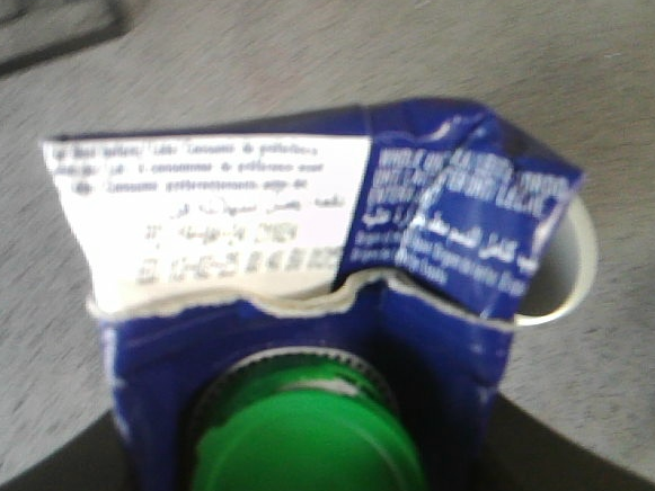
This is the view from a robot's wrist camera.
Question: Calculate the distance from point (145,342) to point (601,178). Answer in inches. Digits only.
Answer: 17.4

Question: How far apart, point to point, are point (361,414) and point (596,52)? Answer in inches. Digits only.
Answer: 19.8

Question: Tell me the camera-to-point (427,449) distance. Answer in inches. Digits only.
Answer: 3.5

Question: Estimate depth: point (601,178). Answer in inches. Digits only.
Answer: 17.3

